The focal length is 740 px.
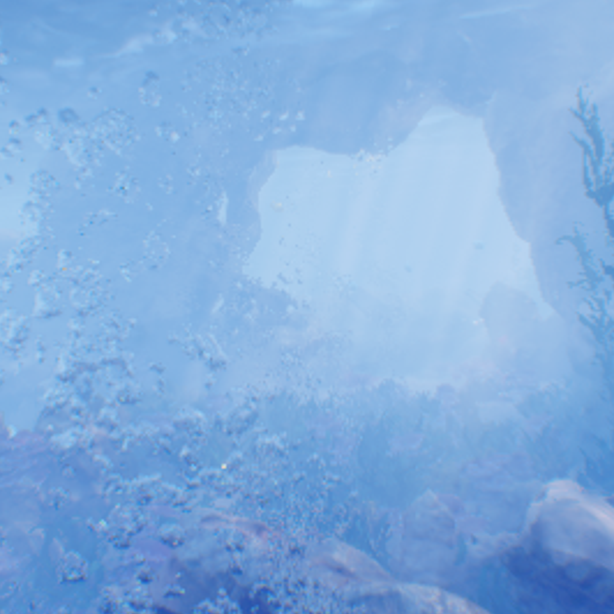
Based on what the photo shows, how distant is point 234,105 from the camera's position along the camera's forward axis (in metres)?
26.8

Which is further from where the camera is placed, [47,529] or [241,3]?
[241,3]

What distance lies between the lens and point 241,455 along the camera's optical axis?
55.5ft

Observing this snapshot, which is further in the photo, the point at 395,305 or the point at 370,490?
the point at 395,305

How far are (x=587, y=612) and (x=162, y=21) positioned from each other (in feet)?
58.0

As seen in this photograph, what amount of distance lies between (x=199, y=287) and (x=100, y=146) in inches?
264

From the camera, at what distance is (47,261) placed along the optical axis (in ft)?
98.1

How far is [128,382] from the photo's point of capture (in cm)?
2693

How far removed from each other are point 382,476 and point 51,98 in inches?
736

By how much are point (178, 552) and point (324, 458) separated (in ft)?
24.3

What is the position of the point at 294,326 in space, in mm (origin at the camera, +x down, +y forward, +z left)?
(636, 29781, 515)

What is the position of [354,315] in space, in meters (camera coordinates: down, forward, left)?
(0.25, 42.76, -2.71)

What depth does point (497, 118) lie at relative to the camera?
2671 centimetres

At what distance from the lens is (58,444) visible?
15212 mm

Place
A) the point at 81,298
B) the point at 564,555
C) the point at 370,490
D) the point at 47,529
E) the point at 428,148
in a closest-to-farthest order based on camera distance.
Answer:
1. the point at 564,555
2. the point at 47,529
3. the point at 370,490
4. the point at 81,298
5. the point at 428,148

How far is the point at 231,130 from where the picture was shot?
87.4ft

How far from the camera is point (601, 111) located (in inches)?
873

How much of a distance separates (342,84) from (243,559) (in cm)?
2009

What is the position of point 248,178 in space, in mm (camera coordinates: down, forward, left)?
(-5284, 29367, 2376)

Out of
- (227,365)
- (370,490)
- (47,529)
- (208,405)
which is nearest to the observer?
(47,529)

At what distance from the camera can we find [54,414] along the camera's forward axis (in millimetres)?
15414

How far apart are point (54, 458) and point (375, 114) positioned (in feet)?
58.9
